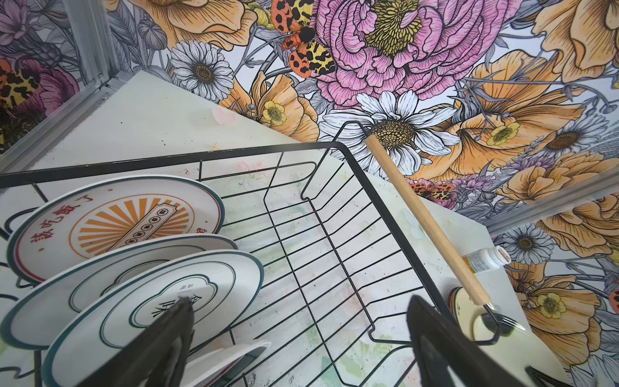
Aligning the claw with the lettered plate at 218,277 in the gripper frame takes 8.7 centimeters to the left and 9.6 centimeters down.
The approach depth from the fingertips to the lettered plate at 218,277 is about 10.6 centimeters.
